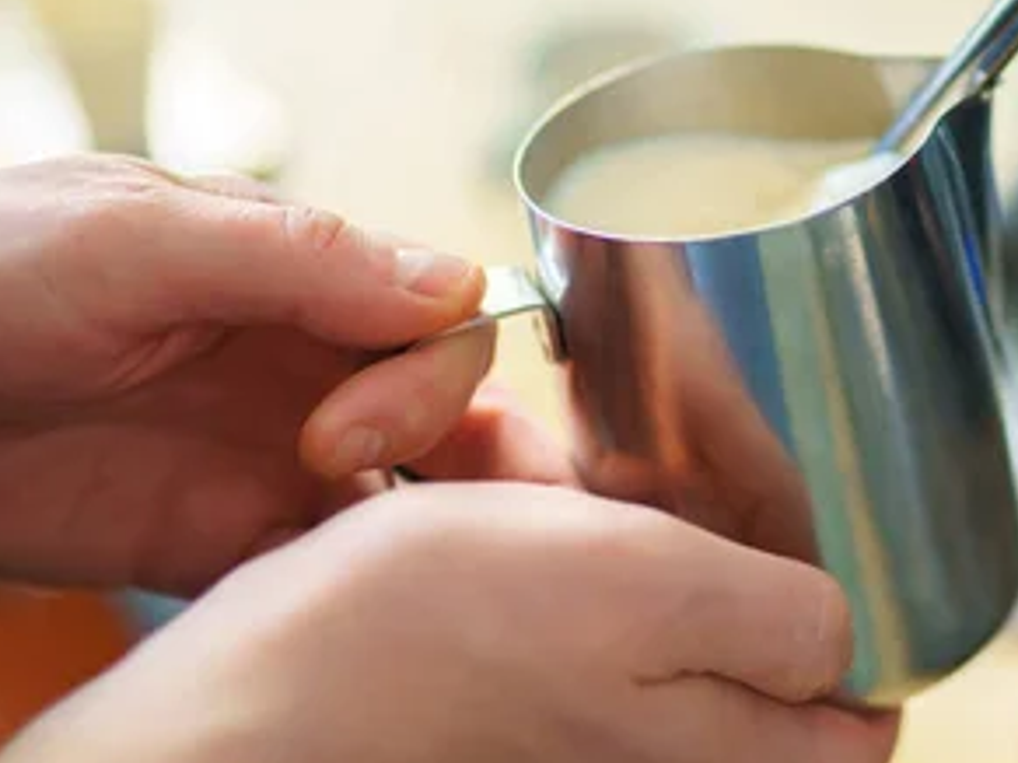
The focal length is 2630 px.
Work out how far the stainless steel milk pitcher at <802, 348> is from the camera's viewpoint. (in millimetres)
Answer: Its depth is about 473 millimetres.
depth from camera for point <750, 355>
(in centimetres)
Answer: Its depth is about 47.2 centimetres.
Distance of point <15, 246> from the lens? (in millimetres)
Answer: The depth is 514 millimetres.
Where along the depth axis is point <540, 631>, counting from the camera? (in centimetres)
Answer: I'd say 47.0 centimetres.
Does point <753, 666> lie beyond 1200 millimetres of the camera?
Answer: No
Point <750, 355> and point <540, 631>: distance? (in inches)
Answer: Best guess: 2.4 inches.
